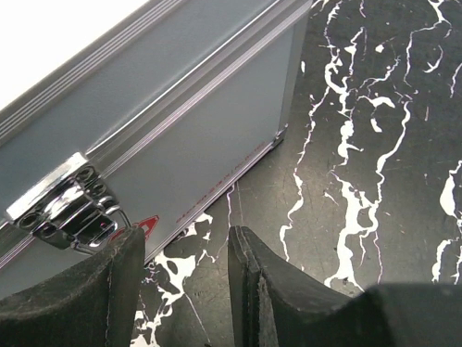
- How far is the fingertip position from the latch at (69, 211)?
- Around 2.0 inches
